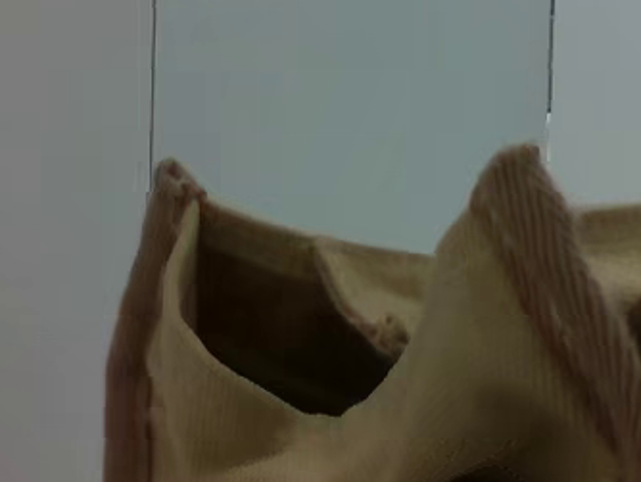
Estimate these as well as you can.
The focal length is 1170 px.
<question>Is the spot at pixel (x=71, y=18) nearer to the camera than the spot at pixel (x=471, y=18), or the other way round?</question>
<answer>spot at pixel (x=71, y=18)</answer>
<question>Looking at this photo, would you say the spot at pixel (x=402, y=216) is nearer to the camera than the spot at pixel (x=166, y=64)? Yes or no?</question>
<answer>no</answer>
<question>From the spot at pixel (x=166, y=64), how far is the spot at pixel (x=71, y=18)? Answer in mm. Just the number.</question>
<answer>67</answer>
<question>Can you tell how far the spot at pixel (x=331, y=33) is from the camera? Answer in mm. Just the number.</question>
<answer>718</answer>
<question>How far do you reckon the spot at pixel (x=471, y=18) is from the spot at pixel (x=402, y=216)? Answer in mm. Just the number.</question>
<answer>159</answer>
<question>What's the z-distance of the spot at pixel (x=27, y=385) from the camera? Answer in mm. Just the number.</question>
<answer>575</answer>
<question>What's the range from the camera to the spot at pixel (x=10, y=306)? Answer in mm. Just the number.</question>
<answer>558</answer>
